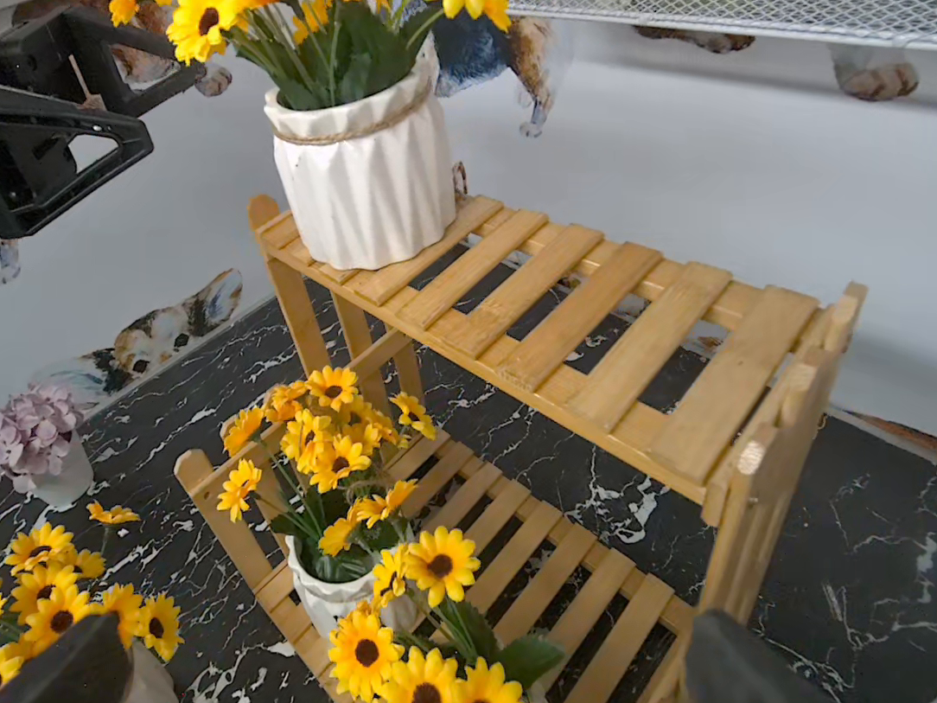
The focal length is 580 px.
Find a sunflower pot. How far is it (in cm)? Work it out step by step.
Pixel: (363, 158)
Endpoints: (285, 191), (448, 143)
Span in the image = sqrt((448 - 285)**2 + (191 - 143)**2) = 170 px
Real span ~ 8.5 cm
Depth = focal length * real span / span in the image = 580 * 8.5 / 170 = 29.0 cm
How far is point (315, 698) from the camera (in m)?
0.419
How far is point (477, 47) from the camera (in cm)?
66.1
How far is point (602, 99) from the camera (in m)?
0.572
